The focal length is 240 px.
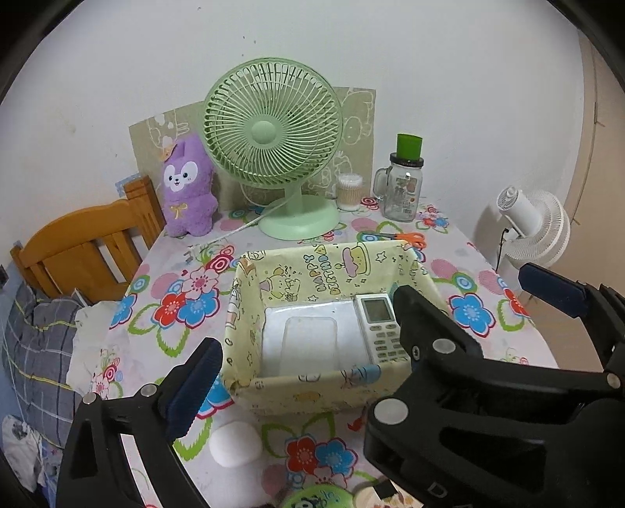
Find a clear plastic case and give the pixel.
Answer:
(309, 344)

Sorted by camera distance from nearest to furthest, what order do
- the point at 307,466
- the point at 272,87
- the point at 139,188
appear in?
1. the point at 307,466
2. the point at 272,87
3. the point at 139,188

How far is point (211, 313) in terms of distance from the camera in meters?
0.32

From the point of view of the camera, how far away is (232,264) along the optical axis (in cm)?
40.1

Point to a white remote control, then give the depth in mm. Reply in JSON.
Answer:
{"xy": [377, 326], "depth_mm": 261}

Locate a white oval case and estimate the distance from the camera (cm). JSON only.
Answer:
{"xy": [235, 444], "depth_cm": 17.7}

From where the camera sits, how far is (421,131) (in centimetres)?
49.2

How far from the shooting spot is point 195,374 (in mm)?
81

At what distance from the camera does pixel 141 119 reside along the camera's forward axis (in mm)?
364

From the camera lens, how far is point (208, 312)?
1.053 feet

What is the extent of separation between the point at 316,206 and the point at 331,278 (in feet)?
0.84

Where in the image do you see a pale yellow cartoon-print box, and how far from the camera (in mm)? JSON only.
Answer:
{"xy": [250, 313], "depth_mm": 240}

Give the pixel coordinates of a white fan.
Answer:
[535,227]

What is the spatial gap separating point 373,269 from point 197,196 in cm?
38.3

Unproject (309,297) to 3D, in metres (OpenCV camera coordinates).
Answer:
(-0.007, 0.030, 0.300)

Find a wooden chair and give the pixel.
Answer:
[82,250]

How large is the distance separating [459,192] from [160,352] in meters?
0.83

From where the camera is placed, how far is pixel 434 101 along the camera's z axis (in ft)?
1.43

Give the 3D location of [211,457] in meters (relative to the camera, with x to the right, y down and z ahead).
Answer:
(-0.105, 0.187, 0.174)

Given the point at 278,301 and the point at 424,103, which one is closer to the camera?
the point at 278,301

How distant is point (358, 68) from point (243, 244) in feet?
1.53

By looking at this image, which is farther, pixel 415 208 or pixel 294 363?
pixel 415 208

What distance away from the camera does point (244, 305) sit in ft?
0.74
